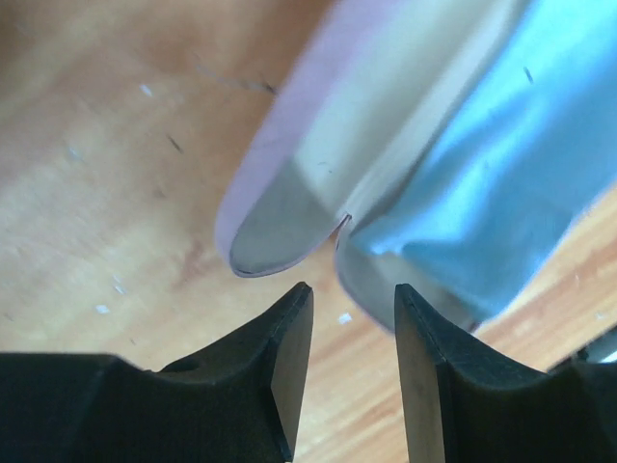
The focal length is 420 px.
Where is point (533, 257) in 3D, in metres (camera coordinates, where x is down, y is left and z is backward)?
(0.010, -0.086, -0.150)

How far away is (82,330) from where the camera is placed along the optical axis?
164 mm

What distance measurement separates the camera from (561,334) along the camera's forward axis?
0.232m

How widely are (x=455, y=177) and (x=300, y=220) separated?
0.188 ft

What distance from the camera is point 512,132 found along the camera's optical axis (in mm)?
142

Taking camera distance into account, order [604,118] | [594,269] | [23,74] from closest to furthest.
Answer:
[23,74] → [604,118] → [594,269]

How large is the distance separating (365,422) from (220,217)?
15.4 centimetres

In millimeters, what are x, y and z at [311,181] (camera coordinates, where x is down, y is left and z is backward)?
(-17, -2, -143)

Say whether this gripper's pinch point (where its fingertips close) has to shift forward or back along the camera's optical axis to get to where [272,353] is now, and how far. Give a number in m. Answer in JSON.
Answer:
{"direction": "back", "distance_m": 0.065}

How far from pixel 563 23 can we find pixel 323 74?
3.29 inches

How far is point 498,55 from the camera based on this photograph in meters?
0.131

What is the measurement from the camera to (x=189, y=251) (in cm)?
15.6

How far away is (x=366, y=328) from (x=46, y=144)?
5.58 inches

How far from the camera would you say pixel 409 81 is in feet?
0.429

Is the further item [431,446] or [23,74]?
[23,74]

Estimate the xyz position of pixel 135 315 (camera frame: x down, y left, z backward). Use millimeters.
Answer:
(32, 65, -165)

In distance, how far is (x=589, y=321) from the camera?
23.2 centimetres

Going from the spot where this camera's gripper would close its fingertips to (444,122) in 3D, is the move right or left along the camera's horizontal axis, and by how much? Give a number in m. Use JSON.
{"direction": "right", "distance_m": 0.031}

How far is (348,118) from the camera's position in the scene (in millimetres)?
134

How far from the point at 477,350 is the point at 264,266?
9.5cm

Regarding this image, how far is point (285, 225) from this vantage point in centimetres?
15.1

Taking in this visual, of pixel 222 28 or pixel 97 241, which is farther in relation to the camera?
pixel 97 241

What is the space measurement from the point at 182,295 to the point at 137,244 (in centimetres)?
2.7

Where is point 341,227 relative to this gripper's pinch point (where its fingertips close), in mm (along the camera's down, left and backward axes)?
(-22, 3, -7)

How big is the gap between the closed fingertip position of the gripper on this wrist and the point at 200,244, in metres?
0.057

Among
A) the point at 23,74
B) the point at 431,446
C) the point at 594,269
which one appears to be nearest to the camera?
the point at 431,446

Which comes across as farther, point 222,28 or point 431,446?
point 222,28
